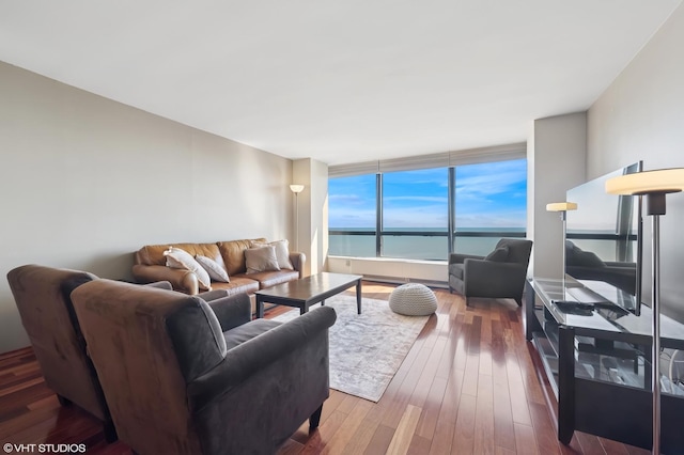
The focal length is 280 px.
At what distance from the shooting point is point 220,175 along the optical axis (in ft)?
13.2

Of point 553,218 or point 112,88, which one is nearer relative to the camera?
point 112,88

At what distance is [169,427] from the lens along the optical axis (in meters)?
1.00

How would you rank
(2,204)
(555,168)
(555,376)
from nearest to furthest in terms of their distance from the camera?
1. (555,376)
2. (2,204)
3. (555,168)

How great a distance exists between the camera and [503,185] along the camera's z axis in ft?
17.6

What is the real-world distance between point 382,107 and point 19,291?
314 cm

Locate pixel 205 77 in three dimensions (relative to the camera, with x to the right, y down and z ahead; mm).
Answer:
(-1183, -1303, 2412)

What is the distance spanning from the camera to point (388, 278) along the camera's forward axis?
5227mm

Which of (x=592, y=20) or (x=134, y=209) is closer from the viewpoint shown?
(x=592, y=20)

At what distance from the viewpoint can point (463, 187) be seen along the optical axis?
487 cm

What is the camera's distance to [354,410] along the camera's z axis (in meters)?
1.67

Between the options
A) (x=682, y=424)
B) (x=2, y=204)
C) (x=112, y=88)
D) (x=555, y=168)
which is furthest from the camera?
(x=555, y=168)

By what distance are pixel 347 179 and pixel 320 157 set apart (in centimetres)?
109

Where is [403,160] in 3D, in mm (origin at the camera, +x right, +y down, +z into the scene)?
(1140, -1239, 5156)

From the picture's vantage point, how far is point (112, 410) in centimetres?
123

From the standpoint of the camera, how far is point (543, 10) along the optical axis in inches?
65.2

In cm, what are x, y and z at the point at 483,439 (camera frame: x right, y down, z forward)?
(73, 110, 143)

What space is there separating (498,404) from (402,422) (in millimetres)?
641

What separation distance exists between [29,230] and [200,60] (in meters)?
2.04

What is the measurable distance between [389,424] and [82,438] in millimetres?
1620

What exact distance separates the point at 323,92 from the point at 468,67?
128cm

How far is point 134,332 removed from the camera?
97 centimetres

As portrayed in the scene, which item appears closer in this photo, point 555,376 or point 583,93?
point 555,376
